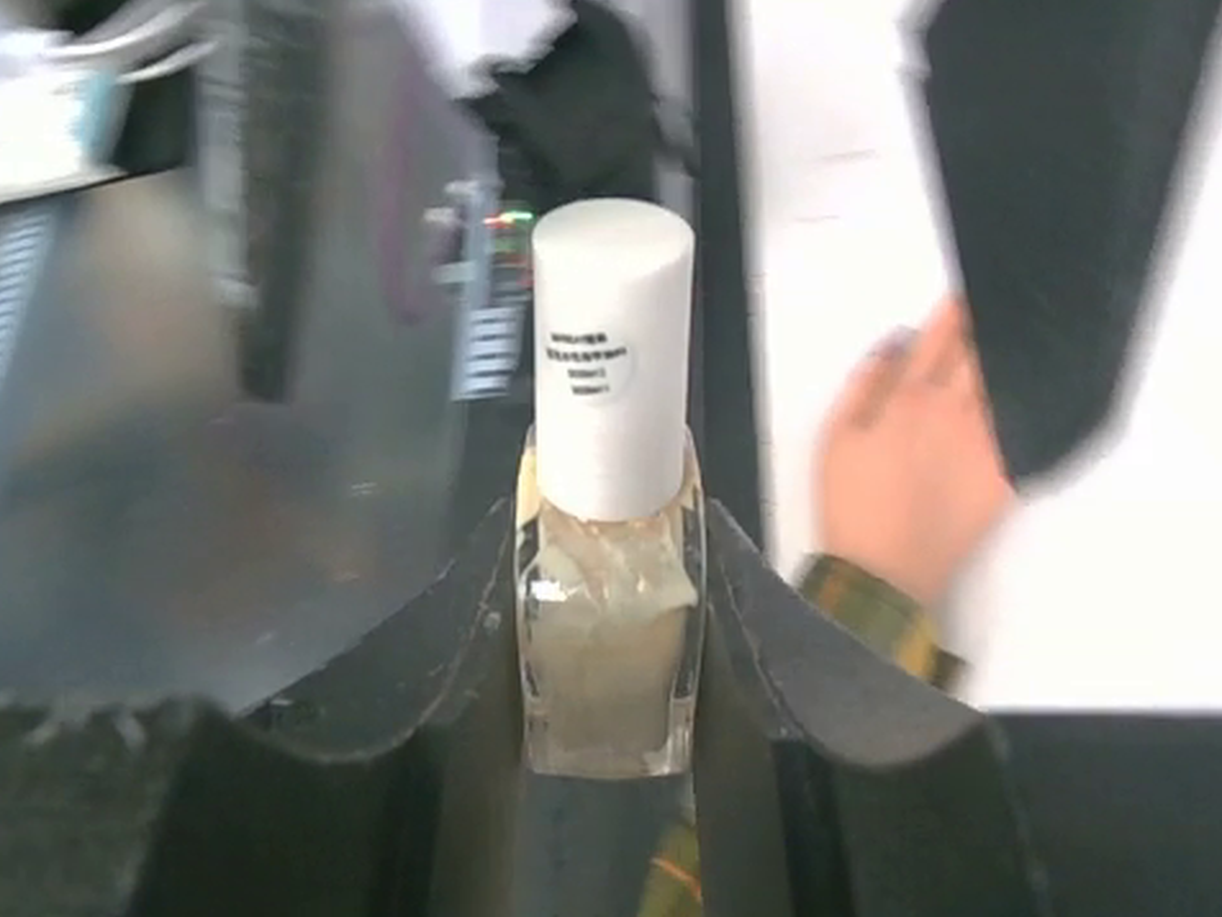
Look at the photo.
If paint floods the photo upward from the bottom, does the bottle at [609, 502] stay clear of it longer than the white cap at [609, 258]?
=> no
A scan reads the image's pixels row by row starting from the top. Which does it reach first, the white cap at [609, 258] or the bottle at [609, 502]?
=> the white cap
